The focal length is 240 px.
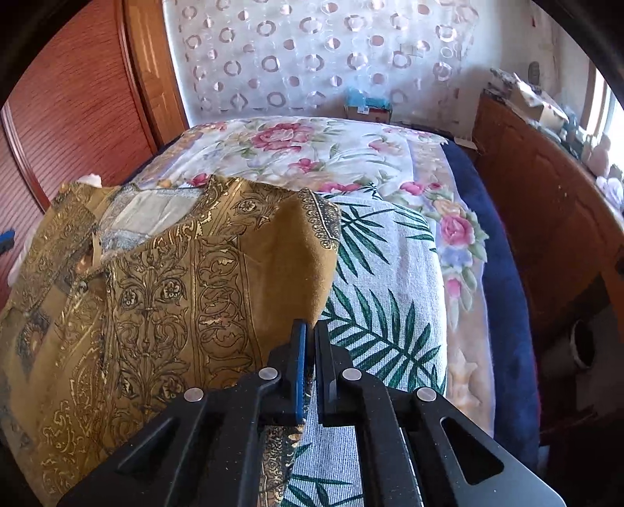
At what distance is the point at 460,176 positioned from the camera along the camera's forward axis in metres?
0.723

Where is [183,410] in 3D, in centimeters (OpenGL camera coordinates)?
(-3.8, -4.2, -6.0)

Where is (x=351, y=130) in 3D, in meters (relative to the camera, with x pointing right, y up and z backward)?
(0.188, 0.612, -0.933)

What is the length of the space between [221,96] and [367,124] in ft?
4.275

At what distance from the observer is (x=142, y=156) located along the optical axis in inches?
35.71

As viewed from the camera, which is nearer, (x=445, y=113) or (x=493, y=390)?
(x=493, y=390)

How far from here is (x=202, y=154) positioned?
0.850 meters

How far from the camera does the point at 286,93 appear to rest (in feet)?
4.798

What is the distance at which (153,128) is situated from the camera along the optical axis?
3.005 feet

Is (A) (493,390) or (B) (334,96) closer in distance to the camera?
(A) (493,390)

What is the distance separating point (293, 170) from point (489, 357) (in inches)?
28.13

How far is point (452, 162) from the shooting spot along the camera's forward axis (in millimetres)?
793

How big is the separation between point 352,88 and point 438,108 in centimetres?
63.6

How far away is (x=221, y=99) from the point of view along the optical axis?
1.536 m

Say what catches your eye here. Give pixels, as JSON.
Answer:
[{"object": "gold patterned shirt", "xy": [156, 296]}, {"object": "palm-leaf cloth", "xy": [390, 296]}]

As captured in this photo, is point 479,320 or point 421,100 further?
point 421,100

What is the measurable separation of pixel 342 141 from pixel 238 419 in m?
0.981

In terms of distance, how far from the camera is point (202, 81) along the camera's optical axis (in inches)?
55.07
